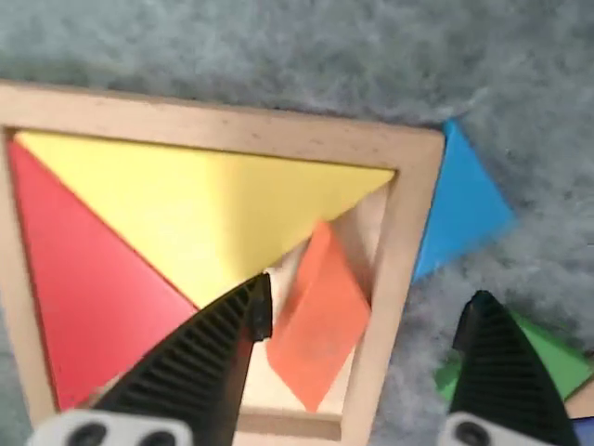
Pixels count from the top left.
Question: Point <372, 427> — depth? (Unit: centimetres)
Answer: 15.9 cm.

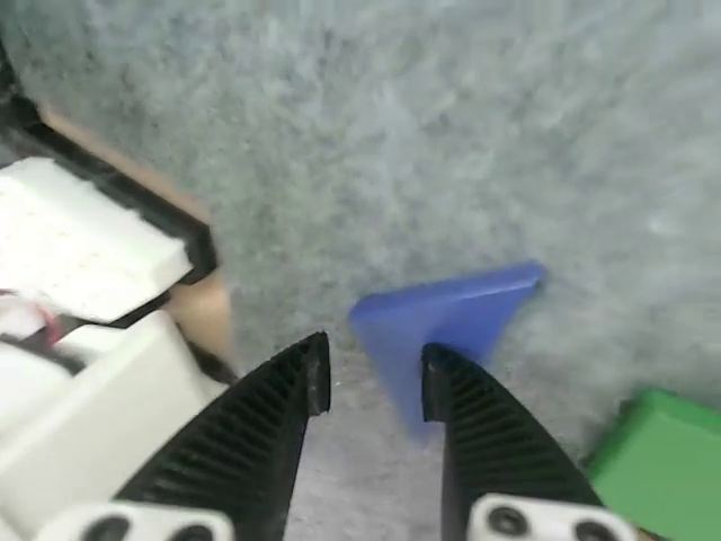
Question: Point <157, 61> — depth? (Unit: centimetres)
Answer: 11.8 cm.

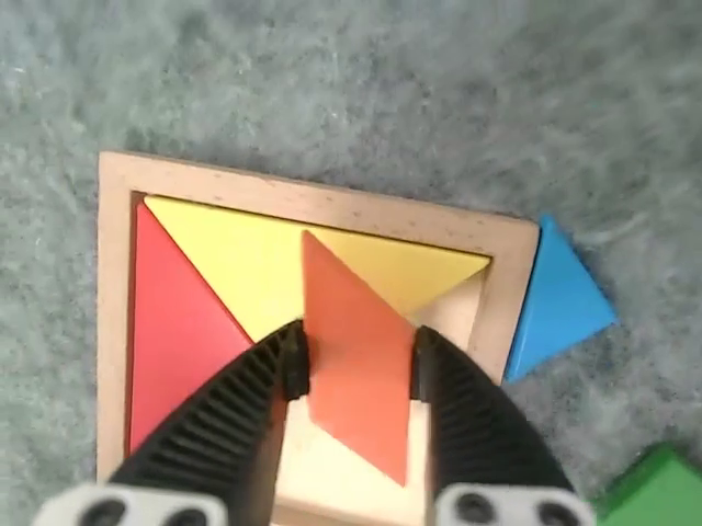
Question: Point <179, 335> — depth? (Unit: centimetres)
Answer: 14.8 cm.

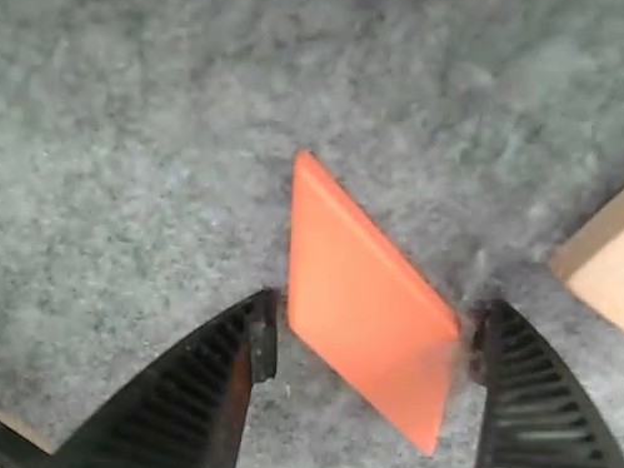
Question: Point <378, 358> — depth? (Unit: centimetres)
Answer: 12.6 cm.

